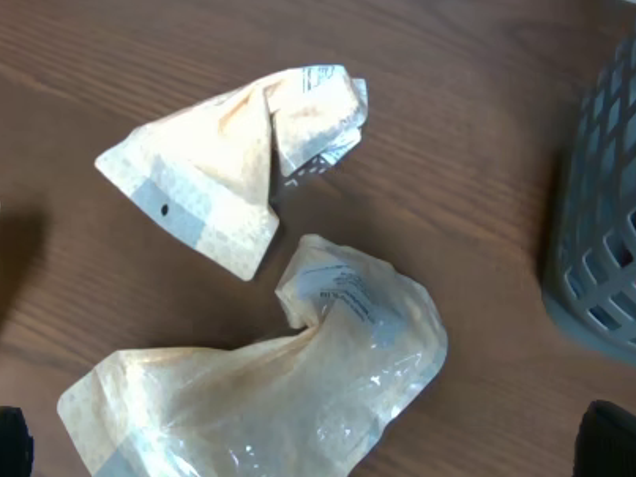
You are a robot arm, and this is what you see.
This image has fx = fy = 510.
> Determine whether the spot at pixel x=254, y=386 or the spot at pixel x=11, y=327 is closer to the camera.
The spot at pixel x=254, y=386, it seems.
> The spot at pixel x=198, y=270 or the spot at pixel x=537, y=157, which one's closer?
Closer: the spot at pixel x=198, y=270
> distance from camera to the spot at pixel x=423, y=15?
Looks like 0.499 m.
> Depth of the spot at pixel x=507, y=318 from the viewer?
Somewhere near 0.359 m.
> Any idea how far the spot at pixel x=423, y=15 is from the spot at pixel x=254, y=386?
0.396 m
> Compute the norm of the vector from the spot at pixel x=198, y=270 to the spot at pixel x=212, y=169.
It comes to 0.068 m.
